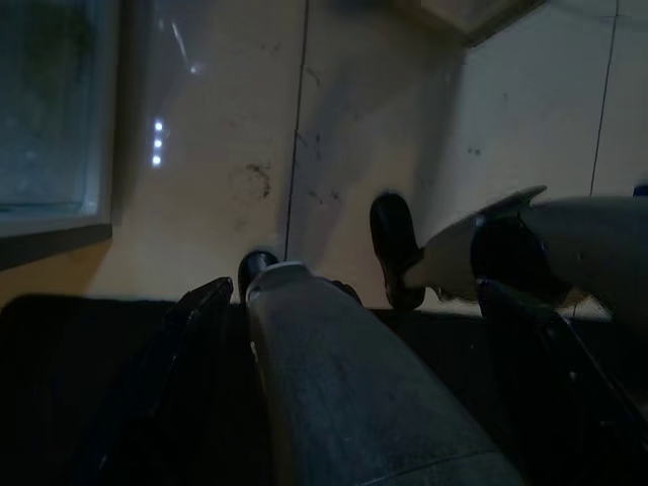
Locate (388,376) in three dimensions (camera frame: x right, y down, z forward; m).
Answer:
(0.019, 0.042, 0.131)

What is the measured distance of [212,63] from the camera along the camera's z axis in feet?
1.896

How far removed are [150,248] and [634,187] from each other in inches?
33.09

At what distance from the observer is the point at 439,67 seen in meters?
0.648

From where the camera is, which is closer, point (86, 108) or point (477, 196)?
point (86, 108)

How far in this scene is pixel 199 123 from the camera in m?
0.583

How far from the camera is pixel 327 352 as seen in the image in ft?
0.477

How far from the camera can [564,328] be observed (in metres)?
0.083

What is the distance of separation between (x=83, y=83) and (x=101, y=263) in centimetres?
24.7

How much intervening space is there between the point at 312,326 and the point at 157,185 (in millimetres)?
483

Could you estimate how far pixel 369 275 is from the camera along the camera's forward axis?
26.28 inches

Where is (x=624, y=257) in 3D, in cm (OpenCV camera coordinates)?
(15.9, 0.8, 22.0)

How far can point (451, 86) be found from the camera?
656 mm

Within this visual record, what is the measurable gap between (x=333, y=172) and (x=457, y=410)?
539 mm

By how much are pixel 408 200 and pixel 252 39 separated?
0.336 meters

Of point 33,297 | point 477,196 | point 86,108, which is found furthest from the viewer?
point 477,196

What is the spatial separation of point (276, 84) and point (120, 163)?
24.5 cm

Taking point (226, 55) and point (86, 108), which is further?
point (226, 55)

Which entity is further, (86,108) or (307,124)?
(307,124)

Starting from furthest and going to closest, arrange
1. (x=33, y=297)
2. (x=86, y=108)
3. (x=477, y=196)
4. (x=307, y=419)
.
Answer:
1. (x=477, y=196)
2. (x=33, y=297)
3. (x=86, y=108)
4. (x=307, y=419)

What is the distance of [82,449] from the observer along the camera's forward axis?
0.062 m

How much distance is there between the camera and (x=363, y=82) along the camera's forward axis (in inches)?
24.77

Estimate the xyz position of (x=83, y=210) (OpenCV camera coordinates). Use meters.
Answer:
(-0.284, -0.037, 0.477)
